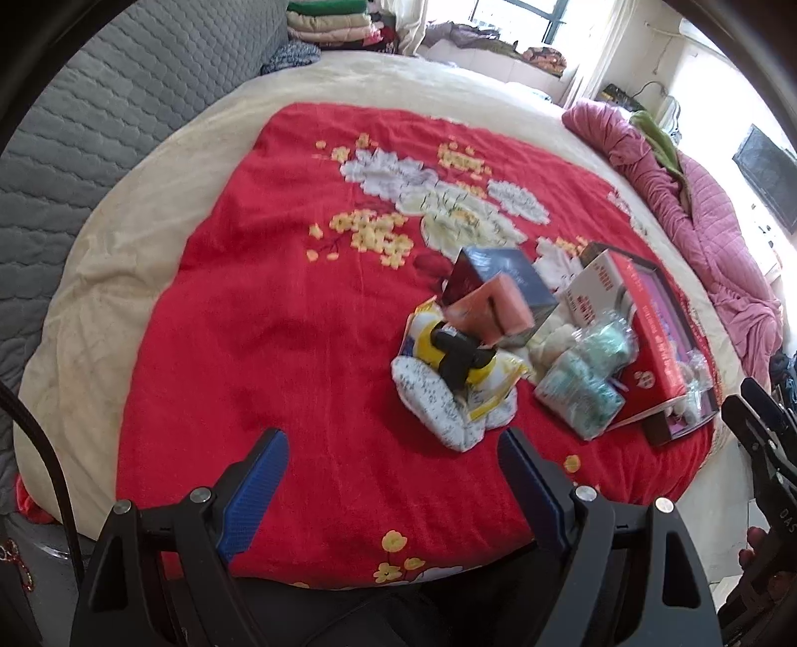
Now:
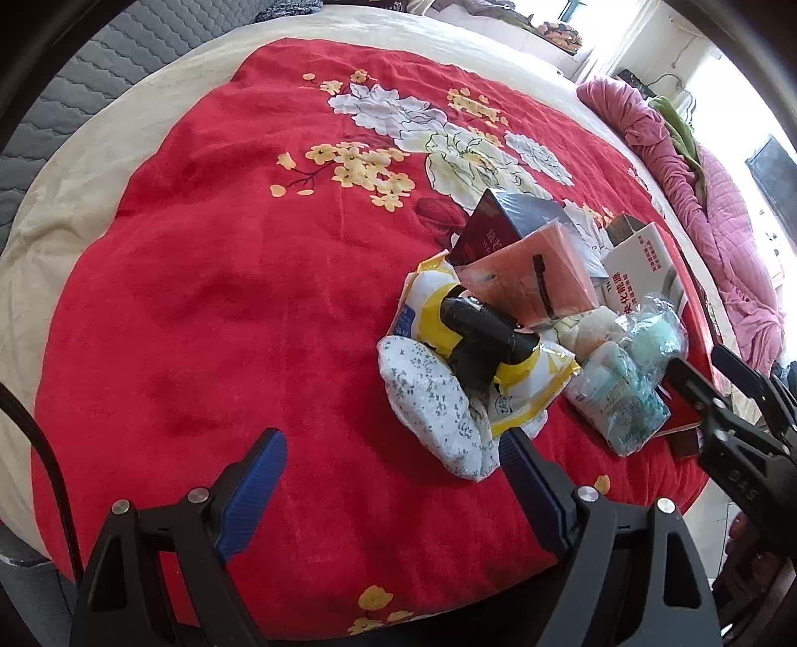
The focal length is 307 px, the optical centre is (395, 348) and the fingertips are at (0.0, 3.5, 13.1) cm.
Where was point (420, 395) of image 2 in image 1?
[418, 390]
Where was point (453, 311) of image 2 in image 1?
[437, 338]
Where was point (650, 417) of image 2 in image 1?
[604, 405]
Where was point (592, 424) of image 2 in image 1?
[557, 415]
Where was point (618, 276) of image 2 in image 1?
[581, 299]
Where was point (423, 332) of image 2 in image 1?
[420, 353]
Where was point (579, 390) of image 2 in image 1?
[542, 389]
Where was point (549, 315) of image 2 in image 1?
[503, 336]
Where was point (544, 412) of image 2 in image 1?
[510, 403]
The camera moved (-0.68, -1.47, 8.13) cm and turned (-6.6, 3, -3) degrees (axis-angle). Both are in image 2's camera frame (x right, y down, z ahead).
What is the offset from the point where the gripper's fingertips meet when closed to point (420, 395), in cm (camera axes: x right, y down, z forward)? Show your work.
In image 1: (418, 390)
Lens distortion: small
Corrected for the turn = (418, 390) rotated by (6.6, -3, 3) degrees = (400, 355)
Disparity in y = 355 - 395 = -40 px
Pixels from centre = 355 - 348 = 7 px
Depth = (focal length * move down - pixels from centre * move ahead) / disparity = (307 * (-1.47) - 7 * 8.13) / (-40) = (-451.29 - 56.91) / (-40) = -508.2 / (-40) = 12.7 cm
Right of the camera = (x - centre x) * depth / focal length = (420 - 395) * 12.7 / 307 = 1.0 cm
Down from the camera = (y - centre y) * depth / focal length = (395 - 348) * 12.7 / 307 = 1.9 cm
From the fingertips = (right, down, depth) - fingertips = (1.0, 1.9, 12.7) - (0.0, 3.5, 13.1) = (1.0, -1.6, -0.4) cm
Would the fingertips close on that exact spot? maybe
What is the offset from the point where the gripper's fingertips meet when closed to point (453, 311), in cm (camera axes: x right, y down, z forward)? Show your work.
In image 1: (437, 338)
Lens distortion: small
Corrected for the turn = (437, 338) rotated by (6.6, -3, 3) degrees = (422, 304)
Disparity in x = 422 - 453 = -31 px
Pixels from centre = 422 - 395 = 27 px
Depth = (focal length * move right - pixels from centre * move ahead) / disparity = (307 * (-0.68) - 27 * 8.13) / (-31) = (-208.76 - 219.51) / (-31) = -428.27 / (-31) = 13.8 cm
Right of the camera = (x - centre x) * depth / focal length = (453 - 395) * 13.8 / 307 = 2.6 cm
Down from the camera = (y - centre y) * depth / focal length = (311 - 348) * 13.8 / 307 = -1.7 cm
From the fingertips = (right, down, depth) - fingertips = (2.6, -1.7, 13.8) - (0.0, 3.5, 13.1) = (2.6, -5.2, 0.7) cm
Would the fingertips close on that exact spot? no
